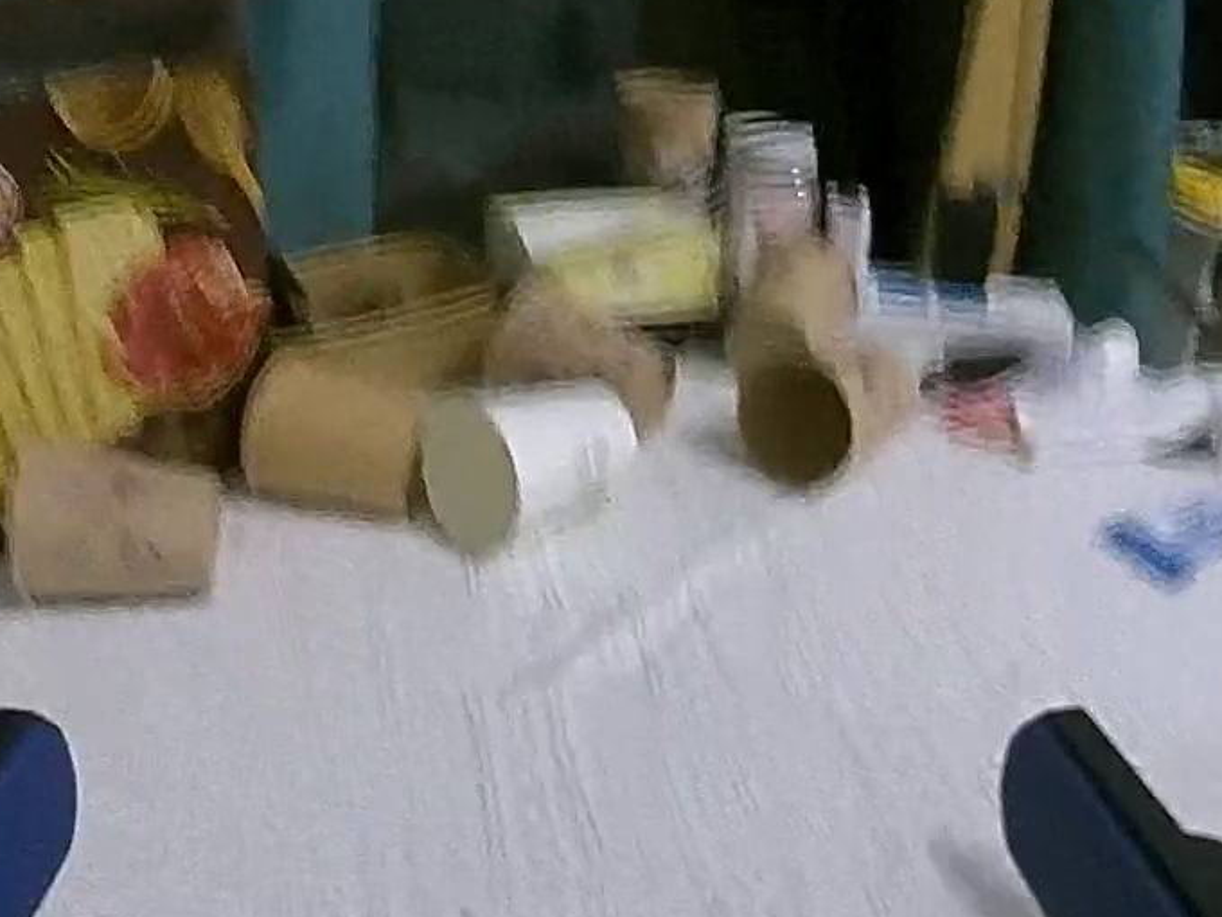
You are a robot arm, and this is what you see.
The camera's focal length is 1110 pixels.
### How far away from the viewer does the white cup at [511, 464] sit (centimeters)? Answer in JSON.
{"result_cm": 47.2}

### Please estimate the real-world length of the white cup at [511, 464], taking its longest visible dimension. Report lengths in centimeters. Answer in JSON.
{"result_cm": 9.7}

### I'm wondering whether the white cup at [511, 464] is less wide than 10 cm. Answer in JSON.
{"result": true}

